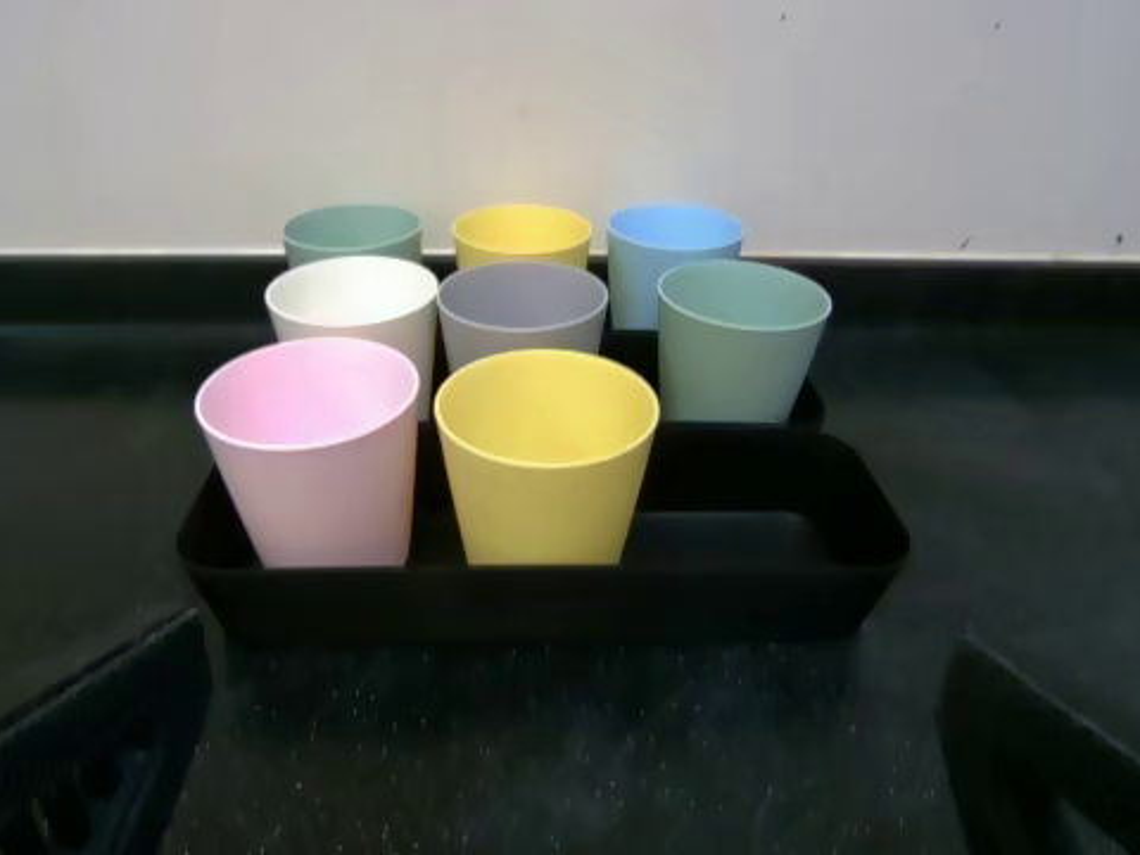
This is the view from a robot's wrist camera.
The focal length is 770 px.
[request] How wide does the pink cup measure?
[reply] The pink cup is roughly 6.5 cm across.
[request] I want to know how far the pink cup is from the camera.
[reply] In this image, the depth of the pink cup is roughly 23.6 cm.
